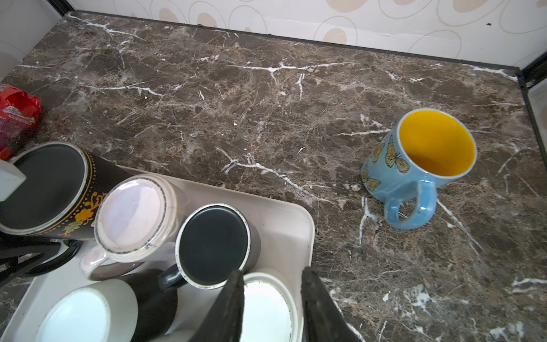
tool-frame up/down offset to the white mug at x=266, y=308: 11.3 centimeters down.
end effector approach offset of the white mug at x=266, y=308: 5.0 centimeters.
